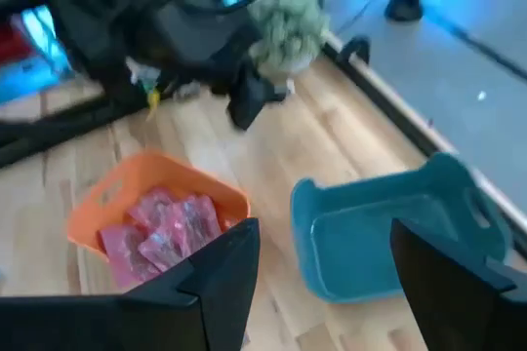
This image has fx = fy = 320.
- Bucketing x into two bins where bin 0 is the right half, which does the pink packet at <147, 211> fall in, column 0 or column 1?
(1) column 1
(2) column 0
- 1
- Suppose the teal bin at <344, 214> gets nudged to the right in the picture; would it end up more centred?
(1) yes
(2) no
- 2
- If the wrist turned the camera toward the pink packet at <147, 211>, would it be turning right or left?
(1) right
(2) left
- 2
